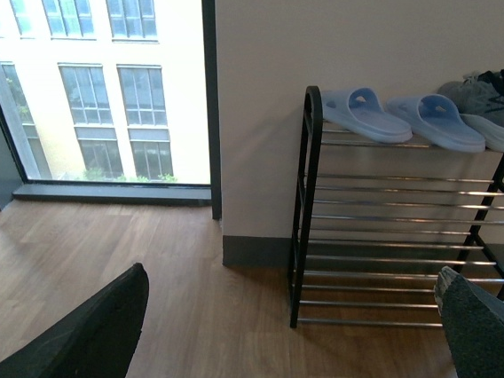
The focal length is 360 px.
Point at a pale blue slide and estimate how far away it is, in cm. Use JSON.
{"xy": [355, 108], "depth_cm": 63.3}
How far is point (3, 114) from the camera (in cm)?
129.0
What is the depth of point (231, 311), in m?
0.879
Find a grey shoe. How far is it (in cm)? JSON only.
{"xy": [500, 97], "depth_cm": 57.5}
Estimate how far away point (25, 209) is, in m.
1.293
